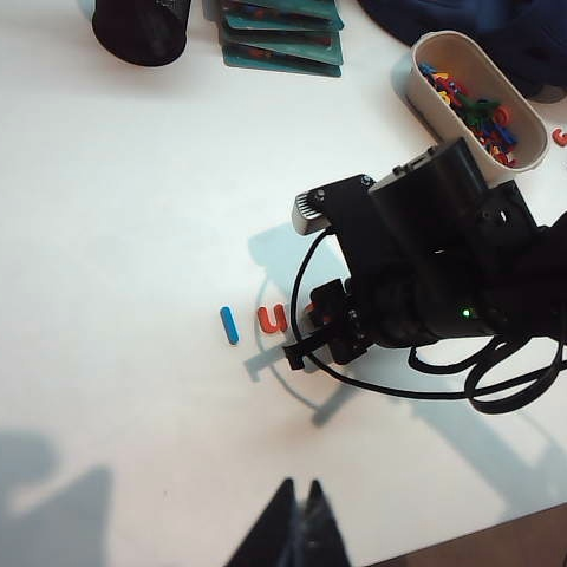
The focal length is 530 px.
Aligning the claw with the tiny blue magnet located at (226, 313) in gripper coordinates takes 9.7 centimetres left and 15.4 centimetres down.
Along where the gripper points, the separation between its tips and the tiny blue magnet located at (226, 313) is 30.7 centimetres.
